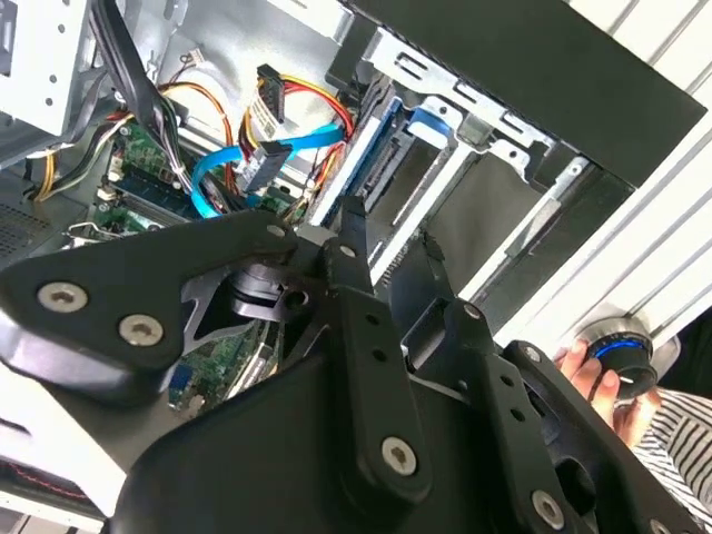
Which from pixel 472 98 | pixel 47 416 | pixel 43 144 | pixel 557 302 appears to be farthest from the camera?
pixel 557 302

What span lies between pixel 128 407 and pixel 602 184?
0.595 feet

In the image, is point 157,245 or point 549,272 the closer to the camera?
point 157,245

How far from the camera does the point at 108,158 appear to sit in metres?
0.346

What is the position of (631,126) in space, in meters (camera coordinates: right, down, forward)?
(0.104, -0.052, 0.164)

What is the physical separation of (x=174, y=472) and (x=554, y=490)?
0.190 ft

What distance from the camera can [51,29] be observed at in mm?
164

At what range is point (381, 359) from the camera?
8.2 centimetres

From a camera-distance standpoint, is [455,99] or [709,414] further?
[709,414]

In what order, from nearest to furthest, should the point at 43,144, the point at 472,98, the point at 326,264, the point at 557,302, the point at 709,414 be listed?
the point at 326,264
the point at 472,98
the point at 43,144
the point at 557,302
the point at 709,414

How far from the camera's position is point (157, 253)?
0.083 m

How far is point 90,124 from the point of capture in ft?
0.901

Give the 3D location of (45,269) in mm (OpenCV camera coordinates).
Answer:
(-48, 1, 68)

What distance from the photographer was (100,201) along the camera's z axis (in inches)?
14.22

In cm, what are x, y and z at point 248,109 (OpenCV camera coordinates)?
(-4.8, -7.1, 20.2)

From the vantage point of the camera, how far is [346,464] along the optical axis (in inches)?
2.45

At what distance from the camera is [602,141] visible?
16.7cm

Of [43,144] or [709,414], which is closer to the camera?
[43,144]

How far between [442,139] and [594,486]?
0.436 ft

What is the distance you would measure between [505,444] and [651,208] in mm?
378

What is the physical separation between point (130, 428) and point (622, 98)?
0.183 metres

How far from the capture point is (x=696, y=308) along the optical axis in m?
0.421

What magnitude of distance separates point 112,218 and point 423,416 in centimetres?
36.3
